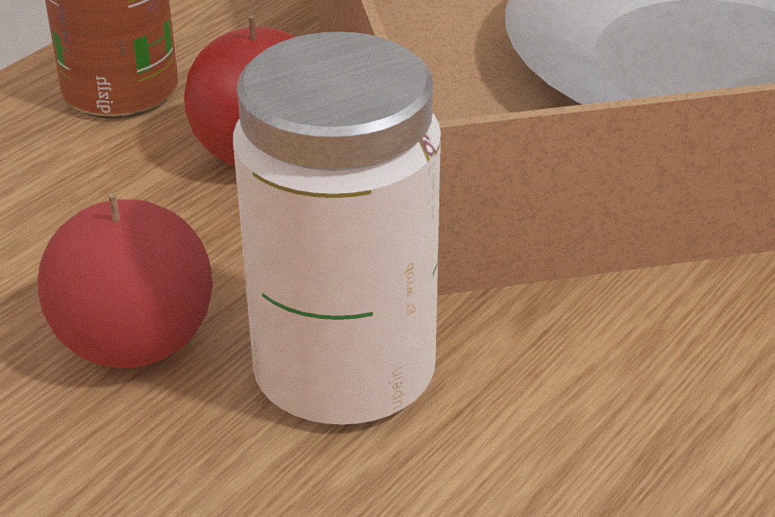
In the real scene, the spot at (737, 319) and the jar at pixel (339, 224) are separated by 17.8 centimetres, point to point.
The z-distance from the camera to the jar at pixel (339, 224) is 41.2 centimetres.
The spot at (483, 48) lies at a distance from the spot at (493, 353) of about 21.3 centimetres.
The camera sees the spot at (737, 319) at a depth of 51.4 centimetres.
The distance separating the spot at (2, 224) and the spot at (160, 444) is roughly 14.6 centimetres.
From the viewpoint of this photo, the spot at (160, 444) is 46.5 centimetres away.
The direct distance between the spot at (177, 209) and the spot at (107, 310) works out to 11.6 centimetres.
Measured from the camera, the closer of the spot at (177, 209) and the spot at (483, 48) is the spot at (177, 209).
